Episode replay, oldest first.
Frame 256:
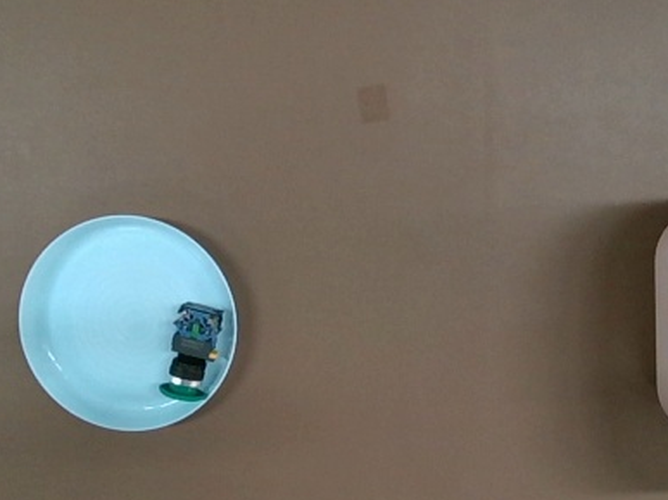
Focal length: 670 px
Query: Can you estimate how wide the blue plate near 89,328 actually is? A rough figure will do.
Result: Around 7 inches, I'd say.
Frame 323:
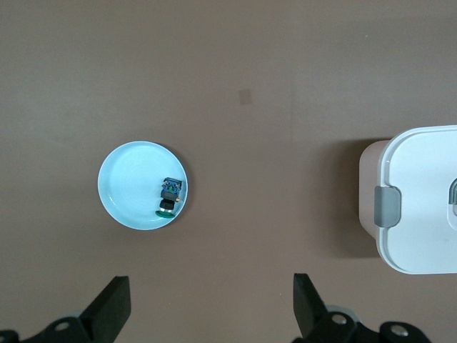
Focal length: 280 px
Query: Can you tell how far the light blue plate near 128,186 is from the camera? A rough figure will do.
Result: It's 23 inches away.
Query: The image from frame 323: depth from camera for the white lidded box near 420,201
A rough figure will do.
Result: The depth is 16 inches.
